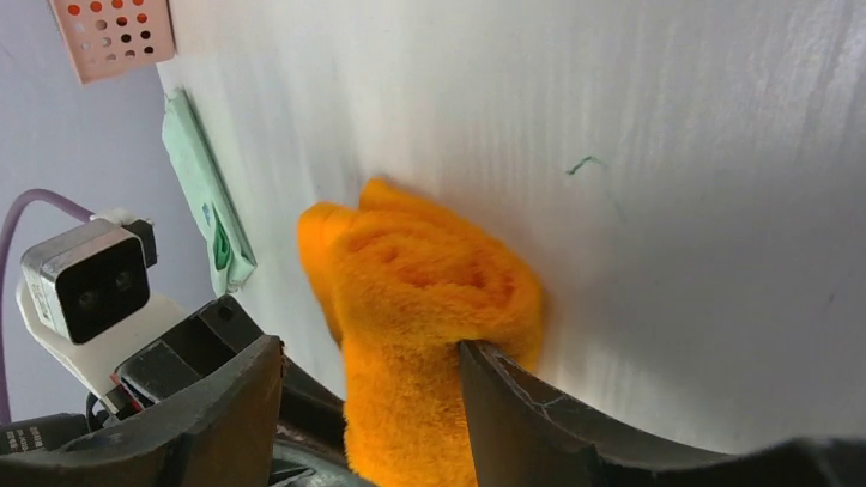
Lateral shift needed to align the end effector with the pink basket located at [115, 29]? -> 20.7 centimetres left
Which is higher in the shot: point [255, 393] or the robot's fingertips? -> the robot's fingertips
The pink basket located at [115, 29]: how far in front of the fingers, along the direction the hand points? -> 33.7 centimetres
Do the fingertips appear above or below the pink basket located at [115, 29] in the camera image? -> below
